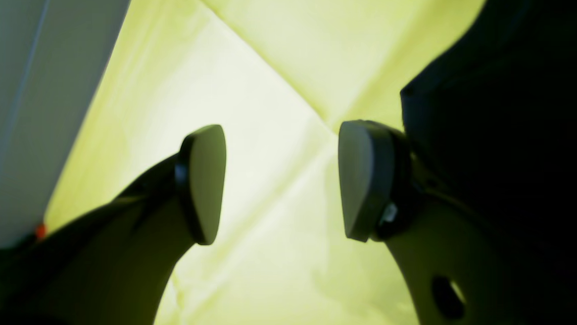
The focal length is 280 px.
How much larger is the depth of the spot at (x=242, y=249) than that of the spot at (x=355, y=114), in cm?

6.7

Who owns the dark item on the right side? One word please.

Unknown

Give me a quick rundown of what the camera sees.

Two dark gripper fingers with rounded pads are open over a pale yellowish surface with some creases or lines across it. A black, cloth-like item fills much of the right side, and there's a grey area in the upper left. There's also a tiny spot of red at the left edge.

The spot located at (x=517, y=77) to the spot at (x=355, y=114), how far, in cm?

8.3

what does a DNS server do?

Translates domain names into IP addresses

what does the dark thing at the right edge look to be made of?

It looks like some kind of black fabric, though it's too dark to be certain.

